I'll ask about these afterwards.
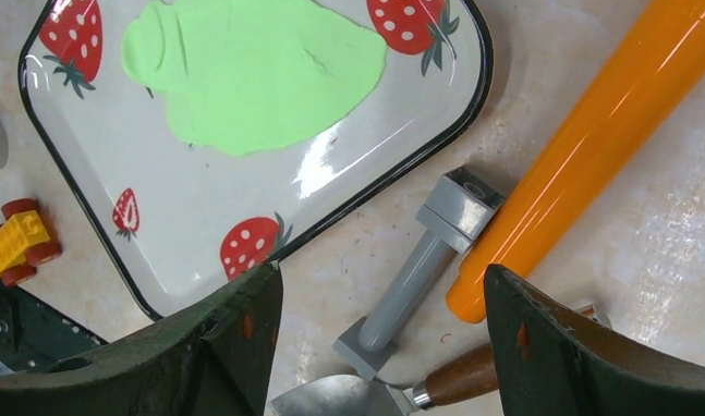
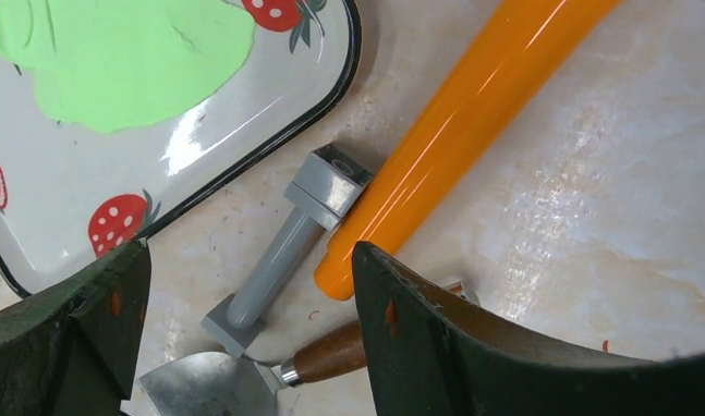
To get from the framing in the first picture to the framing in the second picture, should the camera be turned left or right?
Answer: Right
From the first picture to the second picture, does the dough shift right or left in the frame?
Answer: Left
